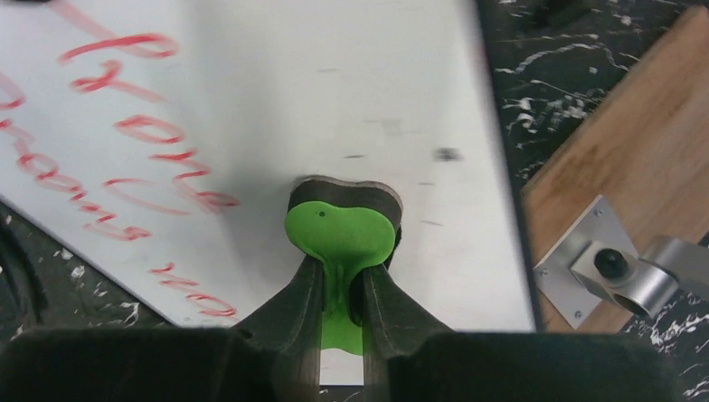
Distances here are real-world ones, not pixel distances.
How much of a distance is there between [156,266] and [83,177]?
57 mm

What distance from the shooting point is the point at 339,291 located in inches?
5.13

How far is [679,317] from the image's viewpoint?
481 mm

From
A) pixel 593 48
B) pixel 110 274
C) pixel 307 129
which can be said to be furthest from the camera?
pixel 593 48

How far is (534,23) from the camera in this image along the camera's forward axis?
303mm

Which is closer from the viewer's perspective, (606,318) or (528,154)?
(528,154)

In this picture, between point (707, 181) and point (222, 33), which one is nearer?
point (222, 33)

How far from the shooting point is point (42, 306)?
9.41 inches

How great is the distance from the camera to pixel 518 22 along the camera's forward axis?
29.8cm

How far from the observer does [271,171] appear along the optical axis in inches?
5.13

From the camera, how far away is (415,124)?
0.356 feet

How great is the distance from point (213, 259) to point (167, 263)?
27 millimetres

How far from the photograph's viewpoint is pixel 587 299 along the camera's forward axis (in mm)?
385

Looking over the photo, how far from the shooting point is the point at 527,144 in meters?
0.331

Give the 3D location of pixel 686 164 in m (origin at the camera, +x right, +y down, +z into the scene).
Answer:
(0.328, -0.036, 0.388)

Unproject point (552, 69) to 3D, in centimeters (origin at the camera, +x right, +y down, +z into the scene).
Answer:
(16.0, -10.7, 32.0)

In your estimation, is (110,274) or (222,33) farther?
(110,274)

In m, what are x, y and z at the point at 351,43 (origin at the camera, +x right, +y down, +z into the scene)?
(-0.001, -0.038, 0.095)

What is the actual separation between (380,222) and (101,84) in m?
0.093

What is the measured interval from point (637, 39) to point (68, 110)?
1.369ft

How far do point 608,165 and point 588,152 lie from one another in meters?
0.029

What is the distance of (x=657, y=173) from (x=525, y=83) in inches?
7.05

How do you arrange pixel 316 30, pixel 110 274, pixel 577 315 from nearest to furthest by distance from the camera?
1. pixel 316 30
2. pixel 110 274
3. pixel 577 315
